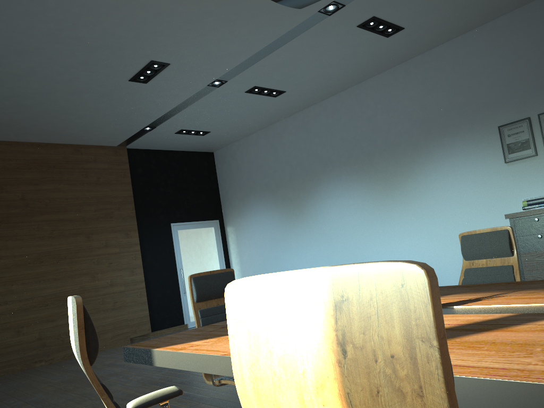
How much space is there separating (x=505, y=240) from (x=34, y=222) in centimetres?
724

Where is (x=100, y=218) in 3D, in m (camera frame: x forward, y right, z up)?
(8.58, -3.12, 0.13)

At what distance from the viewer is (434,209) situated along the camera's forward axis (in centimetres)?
677

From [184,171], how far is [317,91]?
3.68 meters

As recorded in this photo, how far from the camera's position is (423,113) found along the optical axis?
6807 millimetres

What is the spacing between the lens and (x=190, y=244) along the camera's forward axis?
390 inches

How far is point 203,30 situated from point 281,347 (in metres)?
5.06

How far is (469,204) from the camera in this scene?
6.40 m

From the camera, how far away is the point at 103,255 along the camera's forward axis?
27.9 feet

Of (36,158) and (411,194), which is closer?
(411,194)

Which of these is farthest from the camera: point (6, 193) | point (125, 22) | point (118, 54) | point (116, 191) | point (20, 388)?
point (116, 191)

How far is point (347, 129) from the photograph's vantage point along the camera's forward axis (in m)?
7.83

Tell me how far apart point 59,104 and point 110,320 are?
3849 millimetres

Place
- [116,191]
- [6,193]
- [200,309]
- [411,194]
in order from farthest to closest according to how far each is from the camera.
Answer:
[116,191] > [6,193] > [411,194] > [200,309]

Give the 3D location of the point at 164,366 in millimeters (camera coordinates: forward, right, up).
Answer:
(2207, -502, -659)

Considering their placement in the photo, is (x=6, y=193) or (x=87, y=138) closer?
(x=6, y=193)

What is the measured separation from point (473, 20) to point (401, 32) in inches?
36.1

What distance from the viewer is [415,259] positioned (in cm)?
706

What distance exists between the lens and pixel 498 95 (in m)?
6.03

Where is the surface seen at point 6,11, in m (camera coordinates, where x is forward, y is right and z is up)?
(4.26, -2.41, 1.94)

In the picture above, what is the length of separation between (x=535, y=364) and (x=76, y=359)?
7.78 metres

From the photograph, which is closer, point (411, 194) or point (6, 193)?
point (411, 194)

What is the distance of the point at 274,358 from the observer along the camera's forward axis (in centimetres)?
73
